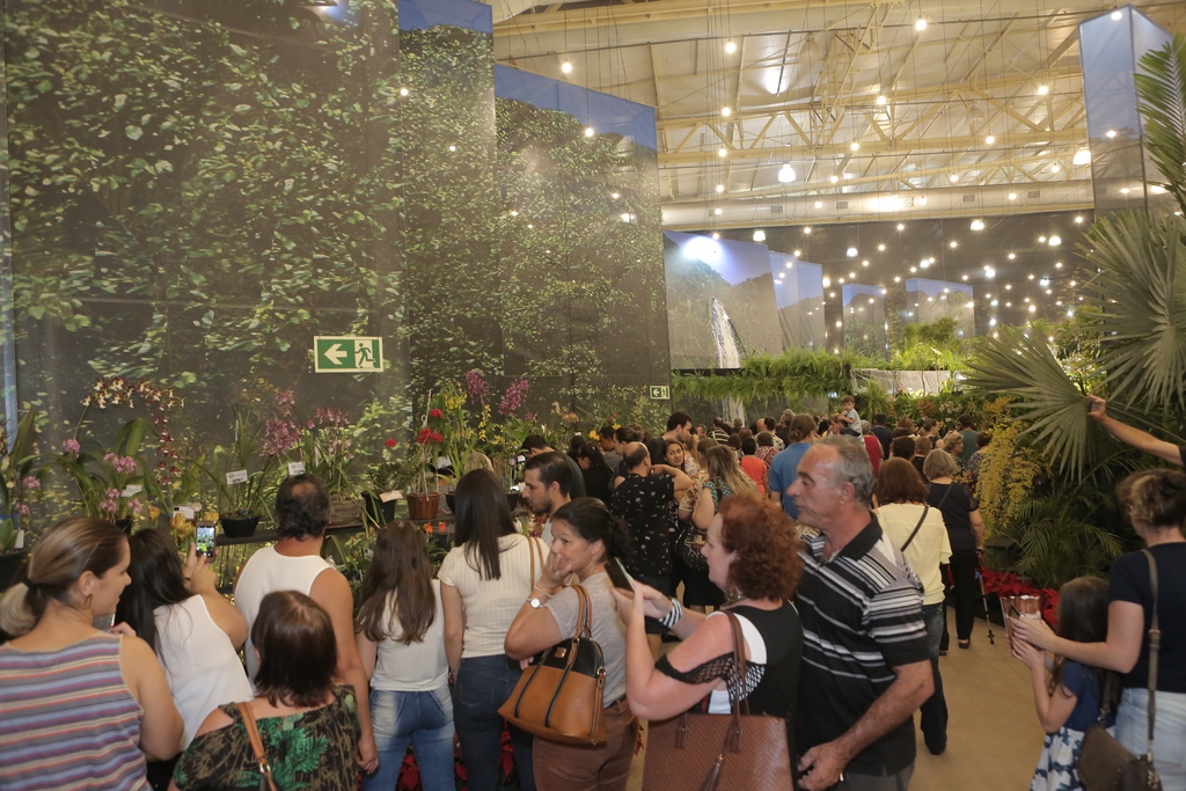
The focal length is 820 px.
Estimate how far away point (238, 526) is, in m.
4.055
